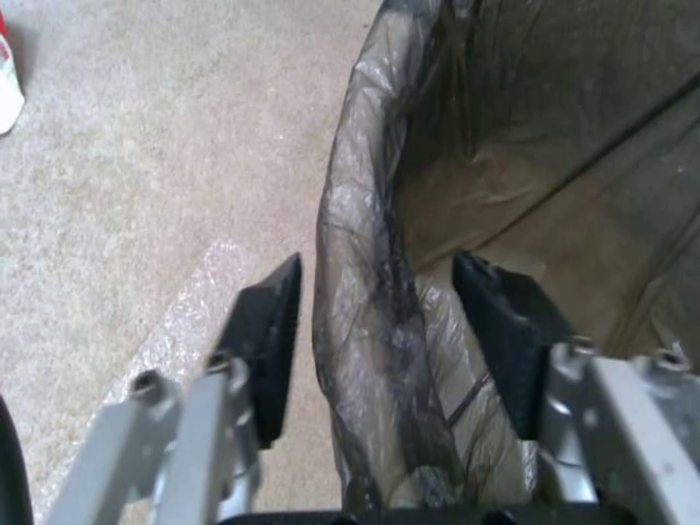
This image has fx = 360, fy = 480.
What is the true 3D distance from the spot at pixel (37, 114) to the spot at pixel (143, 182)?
0.114 metres
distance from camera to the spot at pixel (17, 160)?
0.315 metres
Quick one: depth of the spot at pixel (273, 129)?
0.367 metres
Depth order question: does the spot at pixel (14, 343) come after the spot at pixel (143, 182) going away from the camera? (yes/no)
no
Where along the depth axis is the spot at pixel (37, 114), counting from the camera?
0.332 metres
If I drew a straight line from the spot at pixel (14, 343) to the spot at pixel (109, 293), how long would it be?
0.070 metres
